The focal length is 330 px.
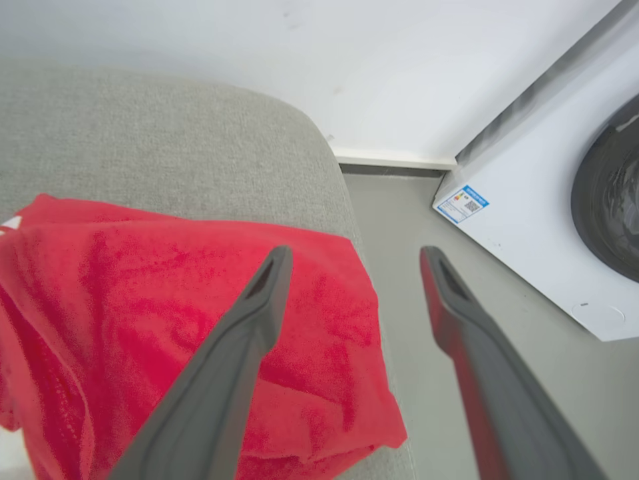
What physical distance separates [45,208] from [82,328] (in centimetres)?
6.8

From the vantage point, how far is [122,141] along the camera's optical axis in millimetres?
236

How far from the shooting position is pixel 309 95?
0.52 meters

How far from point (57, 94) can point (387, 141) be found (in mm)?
523

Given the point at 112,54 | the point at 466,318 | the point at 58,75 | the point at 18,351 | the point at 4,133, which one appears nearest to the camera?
the point at 466,318

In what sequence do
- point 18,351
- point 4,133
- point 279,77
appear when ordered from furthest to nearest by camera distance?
point 279,77 → point 4,133 → point 18,351

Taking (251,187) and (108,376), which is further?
(251,187)

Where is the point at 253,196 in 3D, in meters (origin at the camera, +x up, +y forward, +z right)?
(0.034, 0.252, -0.049)

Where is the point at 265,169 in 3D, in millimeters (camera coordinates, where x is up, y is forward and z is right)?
(58, 271, -43)

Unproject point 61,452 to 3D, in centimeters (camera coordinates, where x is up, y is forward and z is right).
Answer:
(-8.7, 13.8, -10.5)

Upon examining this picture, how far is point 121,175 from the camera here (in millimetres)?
223

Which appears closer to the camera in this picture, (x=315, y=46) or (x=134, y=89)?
(x=134, y=89)

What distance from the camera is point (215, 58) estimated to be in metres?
0.44

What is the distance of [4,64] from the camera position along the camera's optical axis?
0.787 ft

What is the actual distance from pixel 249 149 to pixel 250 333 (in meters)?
0.22

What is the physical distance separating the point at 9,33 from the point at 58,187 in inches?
12.76

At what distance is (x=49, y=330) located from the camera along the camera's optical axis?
0.15 meters

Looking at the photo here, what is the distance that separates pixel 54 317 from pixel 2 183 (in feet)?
0.33

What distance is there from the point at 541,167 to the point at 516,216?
0.12 metres

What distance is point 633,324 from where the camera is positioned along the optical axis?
659 millimetres

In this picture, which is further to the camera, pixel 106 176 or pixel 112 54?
pixel 112 54

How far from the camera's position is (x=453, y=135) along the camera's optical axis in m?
0.65

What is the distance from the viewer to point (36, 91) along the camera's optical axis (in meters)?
0.24
